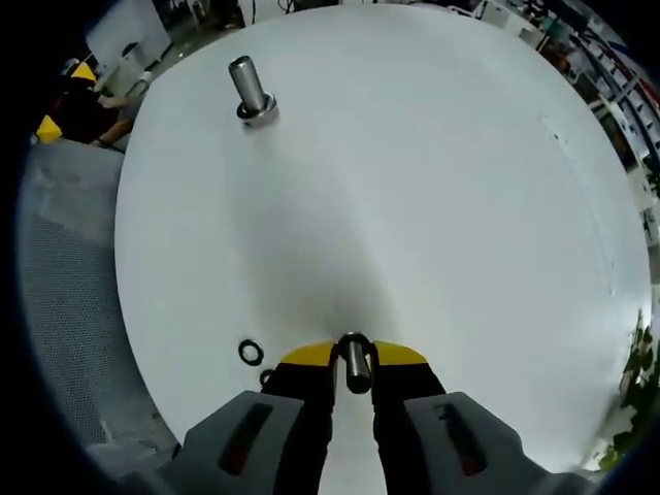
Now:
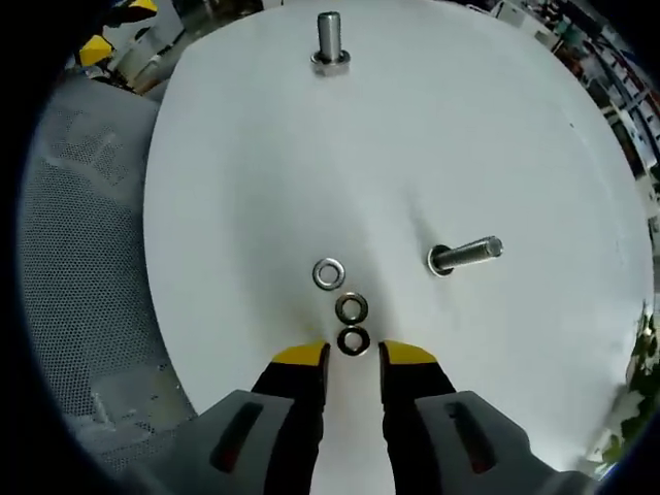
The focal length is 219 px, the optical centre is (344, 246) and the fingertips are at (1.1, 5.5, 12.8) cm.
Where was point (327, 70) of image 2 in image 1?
[254, 122]
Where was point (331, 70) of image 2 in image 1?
[258, 121]
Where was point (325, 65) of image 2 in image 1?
[251, 117]
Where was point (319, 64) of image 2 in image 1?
[244, 117]
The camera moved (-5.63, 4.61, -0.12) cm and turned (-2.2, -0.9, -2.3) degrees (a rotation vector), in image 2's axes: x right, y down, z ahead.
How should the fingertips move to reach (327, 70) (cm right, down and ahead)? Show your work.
Match in image 1: (254, 122)
Lens distortion: too large to triangulate
Depth by eye ≈ 15.3 cm
Right of the camera ≈ -1.6 cm
Down from the camera ≈ -16.3 cm
Offset = (right, down, depth) - fingertips = (-1.6, -16.3, 15.3) - (1.1, 5.5, 12.8) = (-2.7, -21.8, 2.5) cm
Is that point where the fingertips would close? no
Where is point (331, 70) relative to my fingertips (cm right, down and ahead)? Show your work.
Match in image 1: (258, 121)
Lens distortion: too large to triangulate
Depth by eye ≈ 15.4 cm
Right of the camera ≈ -1.2 cm
Down from the camera ≈ -16.4 cm
Offset = (right, down, depth) - fingertips = (-1.2, -16.4, 15.4) - (1.1, 5.5, 12.8) = (-2.3, -21.9, 2.6) cm
Is that point where the fingertips would close? no
